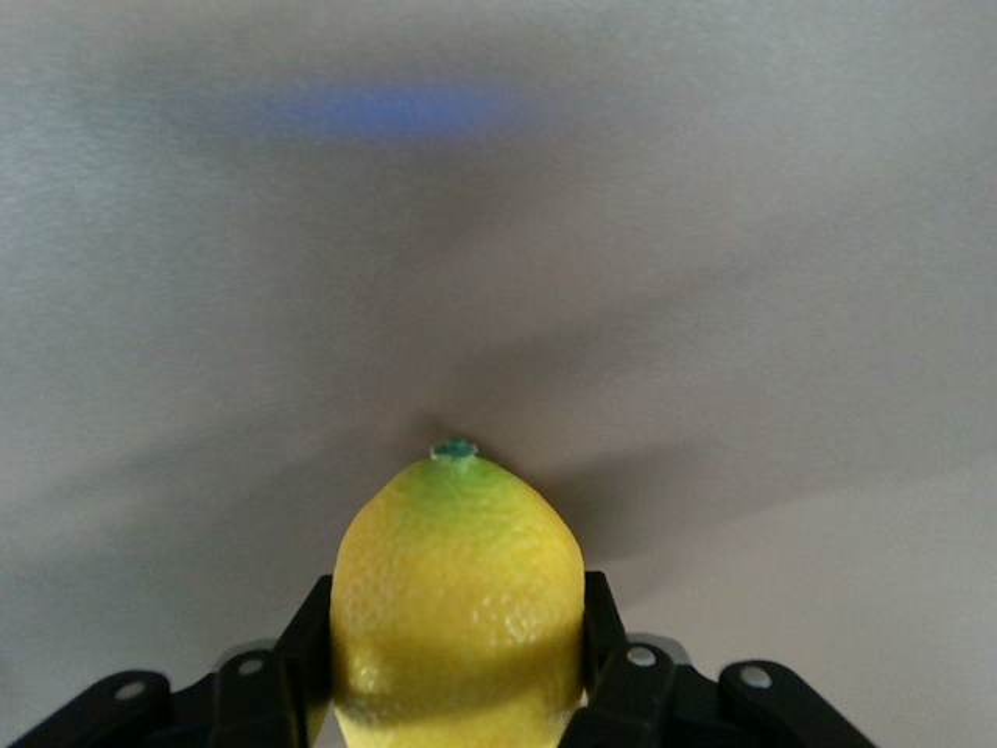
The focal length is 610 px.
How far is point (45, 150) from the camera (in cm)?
12.3
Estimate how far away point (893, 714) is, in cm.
21.8
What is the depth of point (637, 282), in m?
0.138
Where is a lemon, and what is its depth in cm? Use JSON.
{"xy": [455, 616], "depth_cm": 11.8}
